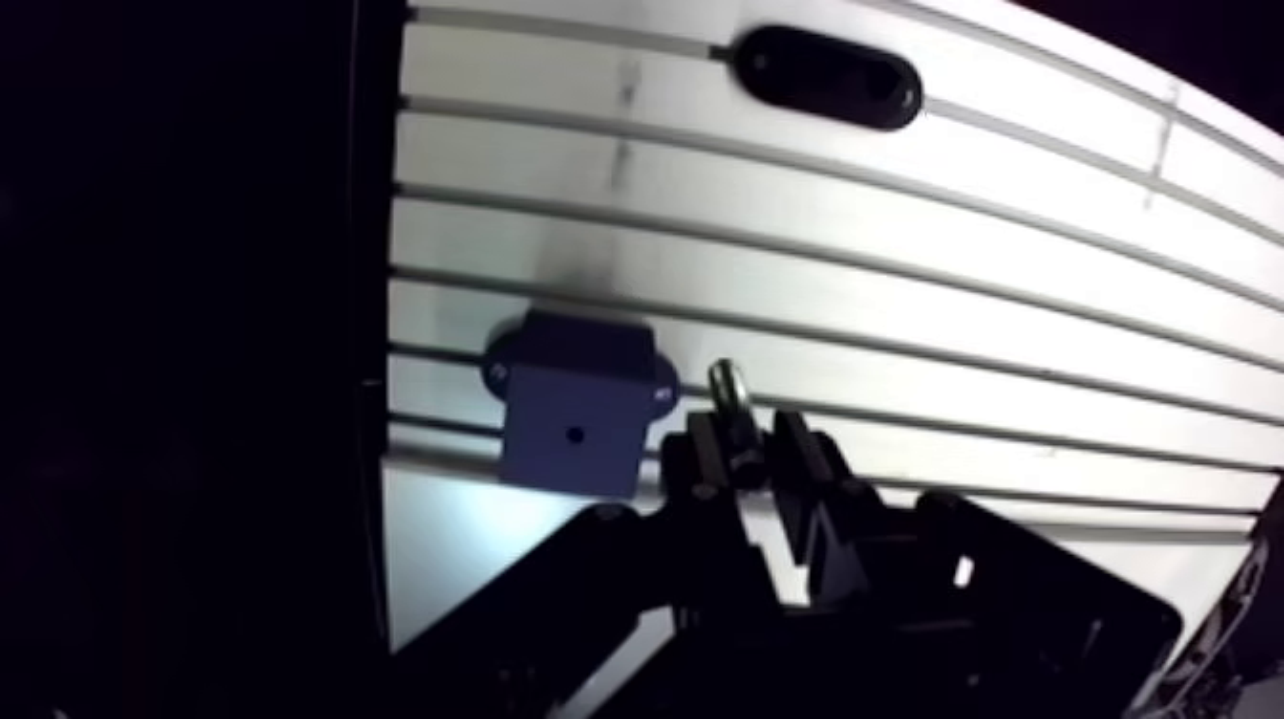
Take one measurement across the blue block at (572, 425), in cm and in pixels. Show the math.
Actual size: about 9.9 cm
Edge pixels: (562, 491), (590, 317)
Apparent size = sqrt((590 - 562)^2 + (491 - 317)^2) = 176 px
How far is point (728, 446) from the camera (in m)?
0.161
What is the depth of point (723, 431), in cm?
16.6
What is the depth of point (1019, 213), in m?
0.394
